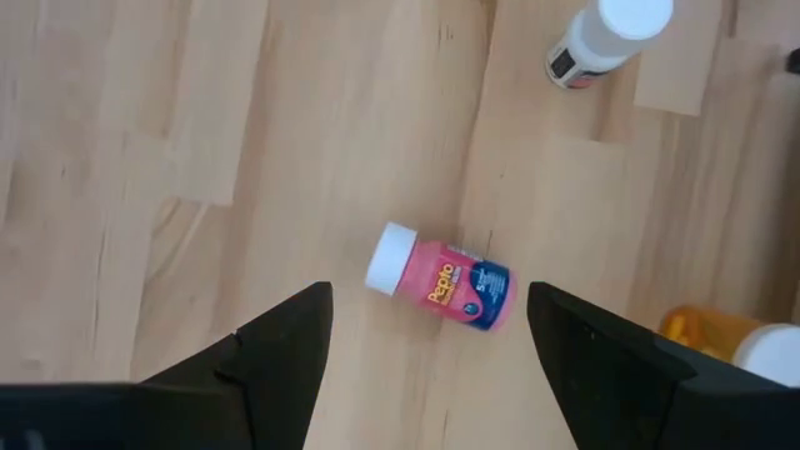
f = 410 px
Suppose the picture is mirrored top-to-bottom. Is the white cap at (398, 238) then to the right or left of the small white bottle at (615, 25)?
Left
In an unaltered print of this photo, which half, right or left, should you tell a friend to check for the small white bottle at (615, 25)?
Right
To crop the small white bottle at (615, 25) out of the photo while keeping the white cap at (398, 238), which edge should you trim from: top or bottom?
Top
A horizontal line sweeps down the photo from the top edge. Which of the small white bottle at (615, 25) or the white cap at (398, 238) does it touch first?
The small white bottle
